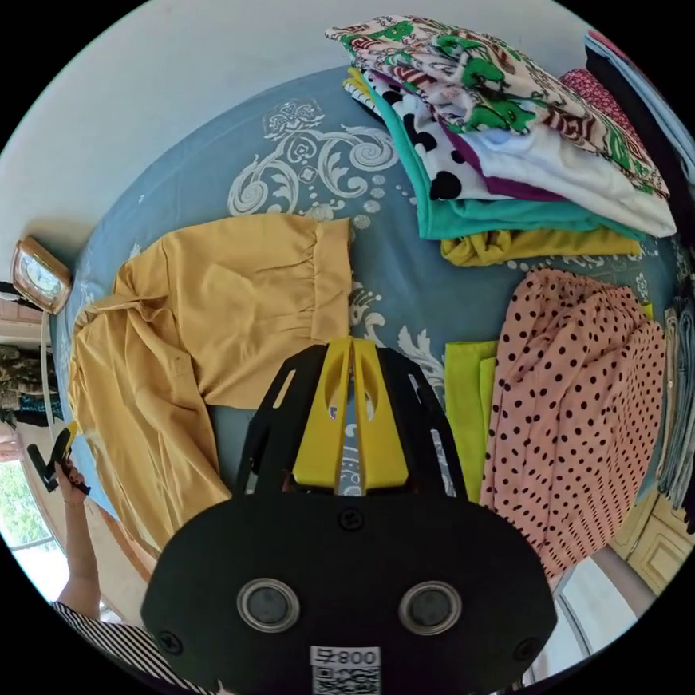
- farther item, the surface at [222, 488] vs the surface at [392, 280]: The surface at [222, 488].
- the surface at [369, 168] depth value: 22.9 centimetres.
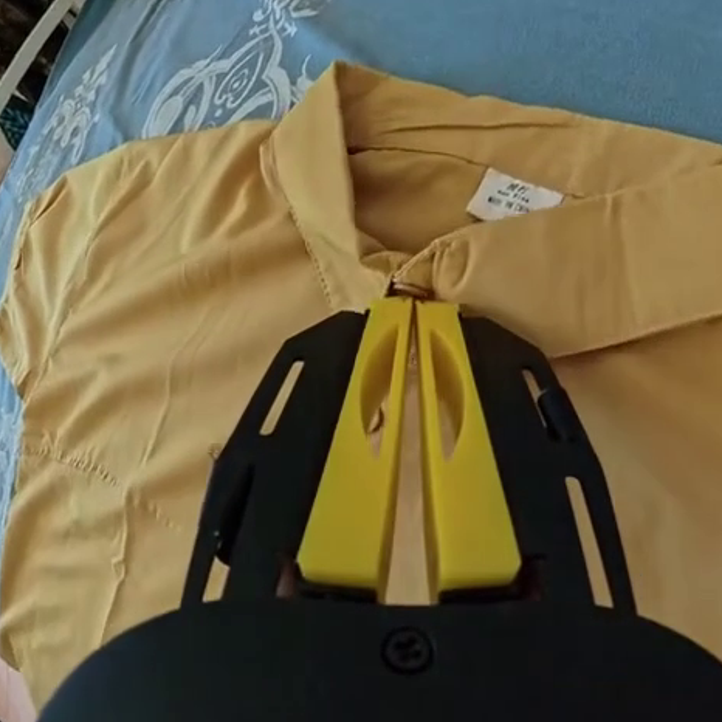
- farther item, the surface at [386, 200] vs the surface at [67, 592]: The surface at [67, 592].
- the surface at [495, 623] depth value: 4.9 centimetres.
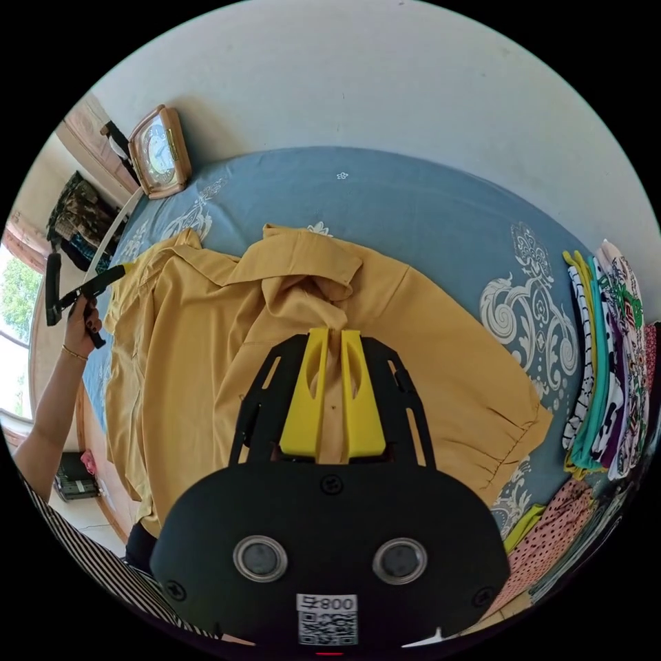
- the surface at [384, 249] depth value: 26.5 centimetres.
